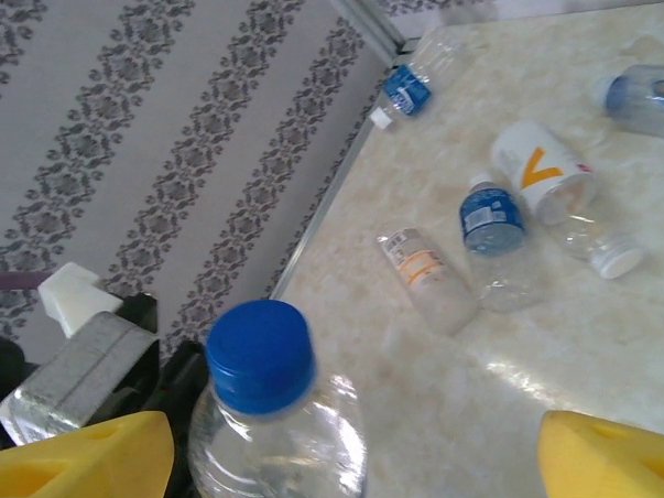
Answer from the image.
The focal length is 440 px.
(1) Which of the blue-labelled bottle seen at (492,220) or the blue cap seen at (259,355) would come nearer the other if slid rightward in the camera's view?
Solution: the blue cap
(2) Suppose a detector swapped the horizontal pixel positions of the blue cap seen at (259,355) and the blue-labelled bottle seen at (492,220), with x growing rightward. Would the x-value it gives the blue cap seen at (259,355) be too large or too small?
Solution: too large
